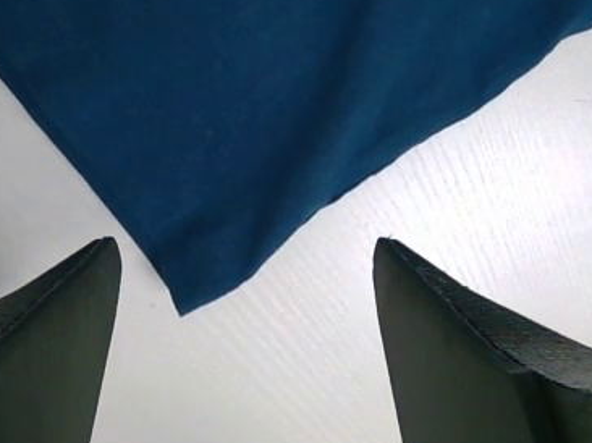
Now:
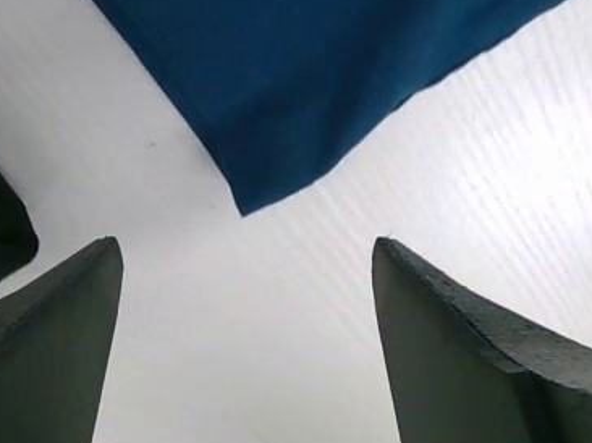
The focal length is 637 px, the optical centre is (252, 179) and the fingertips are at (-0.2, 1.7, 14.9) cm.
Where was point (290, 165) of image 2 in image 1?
[220, 271]
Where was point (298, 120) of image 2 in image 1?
[226, 234]
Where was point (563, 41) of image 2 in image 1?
[433, 164]
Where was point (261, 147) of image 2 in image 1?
[196, 257]
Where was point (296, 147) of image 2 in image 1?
[225, 255]
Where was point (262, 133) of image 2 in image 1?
[197, 245]
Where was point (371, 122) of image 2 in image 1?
[285, 233]
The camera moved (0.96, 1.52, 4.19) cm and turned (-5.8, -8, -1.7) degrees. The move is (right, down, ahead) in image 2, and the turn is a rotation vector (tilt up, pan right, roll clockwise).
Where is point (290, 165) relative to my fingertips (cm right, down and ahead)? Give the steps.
Match in image 1: (220, 271)
Lens distortion: small
Corrected for the turn = (220, 271) rotated by (5.8, 8, 1.7) degrees = (307, 206)
Shift in y = 206 - 165 = 41 px
Pixels from centre = 206 - 179 = 27 px
Depth = (focal length * move down - pixels from centre * move ahead) / shift = (637 * 1.52 - 27 * 4.19) / 41 = (968.24 - 113.13) / 41 = 855.11 / 41 = 20.9 cm
Right of the camera = (x - centre x) * depth / focal length = (290 - 252) * 20.9 / 637 = 1.2 cm
Down from the camera = (y - centre y) * depth / focal length = (165 - 179) * 20.9 / 637 = -0.5 cm
From the fingertips = (right, down, depth) - fingertips = (1.2, -0.5, 20.9) - (-0.2, 1.7, 14.9) = (1.4, -2.2, 6.0) cm
Is that point where the fingertips would close? no
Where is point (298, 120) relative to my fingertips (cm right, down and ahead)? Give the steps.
Match in image 1: (226, 234)
Lens distortion: small
Corrected for the turn = (226, 234) rotated by (5.8, 8, 1.7) degrees = (314, 170)
Shift in y = 170 - 120 = 50 px
Pixels from centre = 170 - 179 = -9 px
Depth = (focal length * move down - pixels from centre * move ahead) / shift = (637 * 1.52 - (-9) * 4.19) / 50 = (968.24 - (-37.71)) / 50 = 1005.95 / 50 = 20.1 cm
Right of the camera = (x - centre x) * depth / focal length = (298 - 252) * 20.1 / 637 = 1.5 cm
Down from the camera = (y - centre y) * depth / focal length = (120 - 179) * 20.1 / 637 = -1.9 cm
From the fingertips = (right, down, depth) - fingertips = (1.5, -1.9, 20.1) - (-0.2, 1.7, 14.9) = (1.7, -3.6, 5.2) cm
Is that point where the fingertips would close? no
